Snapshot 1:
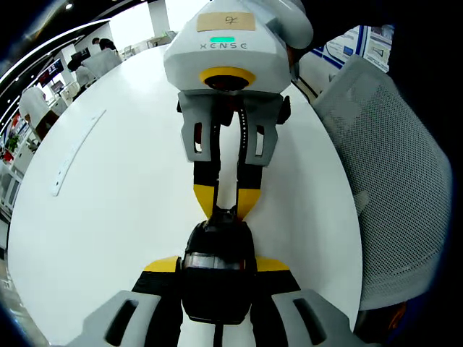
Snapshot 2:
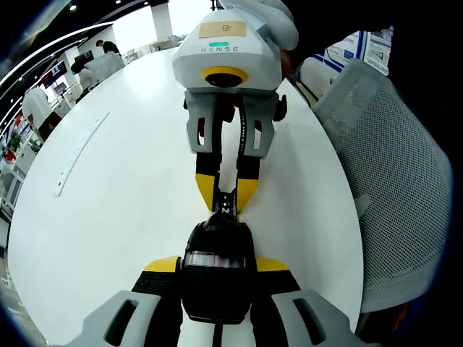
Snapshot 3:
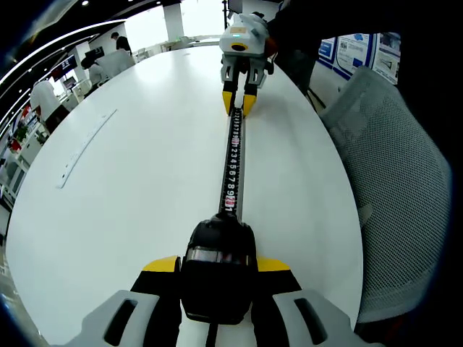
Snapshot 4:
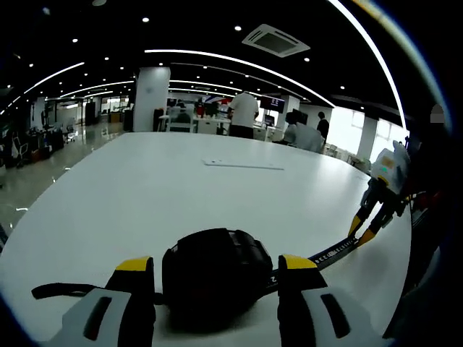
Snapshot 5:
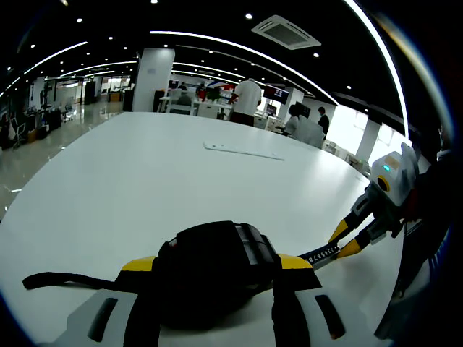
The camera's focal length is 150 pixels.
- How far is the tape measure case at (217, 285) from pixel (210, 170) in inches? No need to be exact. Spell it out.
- ten inches
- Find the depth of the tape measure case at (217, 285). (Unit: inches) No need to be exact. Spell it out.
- three inches
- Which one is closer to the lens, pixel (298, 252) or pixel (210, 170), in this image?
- pixel (298, 252)
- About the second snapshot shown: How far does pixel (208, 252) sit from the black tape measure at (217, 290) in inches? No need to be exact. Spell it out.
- one inch
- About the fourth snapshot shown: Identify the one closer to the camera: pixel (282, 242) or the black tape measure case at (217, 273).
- the black tape measure case at (217, 273)
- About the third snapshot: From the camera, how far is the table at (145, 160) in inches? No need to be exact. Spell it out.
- nine inches
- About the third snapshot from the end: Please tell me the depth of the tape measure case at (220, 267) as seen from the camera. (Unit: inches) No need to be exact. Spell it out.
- three inches
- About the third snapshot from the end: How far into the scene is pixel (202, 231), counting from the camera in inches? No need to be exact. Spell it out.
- four inches
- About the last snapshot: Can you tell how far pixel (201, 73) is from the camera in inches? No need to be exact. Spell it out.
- two hundred eight inches
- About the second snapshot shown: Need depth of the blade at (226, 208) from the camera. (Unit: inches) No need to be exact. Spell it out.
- seven inches
